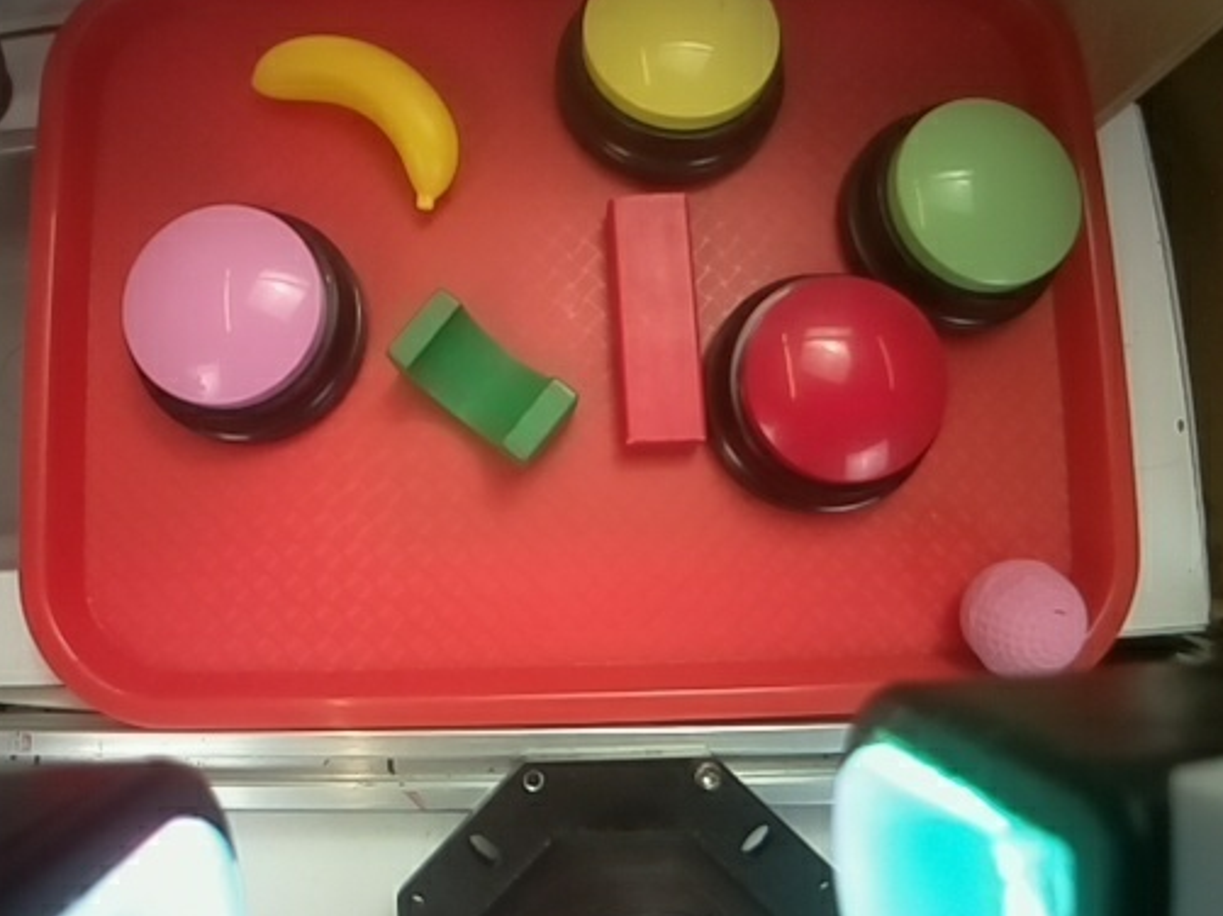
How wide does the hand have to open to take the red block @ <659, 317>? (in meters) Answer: Around 0.028 m, I'd say.
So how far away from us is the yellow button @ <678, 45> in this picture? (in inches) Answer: Depth: 10.7 in.
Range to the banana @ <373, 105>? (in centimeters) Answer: Around 29.2 cm.
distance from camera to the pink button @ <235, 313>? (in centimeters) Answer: Somewhere near 26.5 cm.
